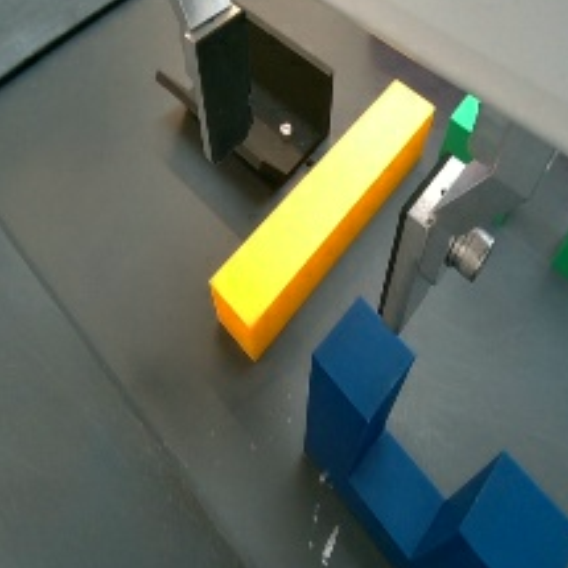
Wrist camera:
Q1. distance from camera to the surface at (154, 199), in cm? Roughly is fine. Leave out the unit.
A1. 33

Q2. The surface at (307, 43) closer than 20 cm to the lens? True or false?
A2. false

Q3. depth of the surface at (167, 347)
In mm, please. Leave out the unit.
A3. 280

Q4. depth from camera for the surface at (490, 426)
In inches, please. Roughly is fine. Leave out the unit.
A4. 10

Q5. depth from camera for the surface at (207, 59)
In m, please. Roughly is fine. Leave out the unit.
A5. 0.13

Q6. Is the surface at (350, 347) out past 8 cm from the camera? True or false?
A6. true

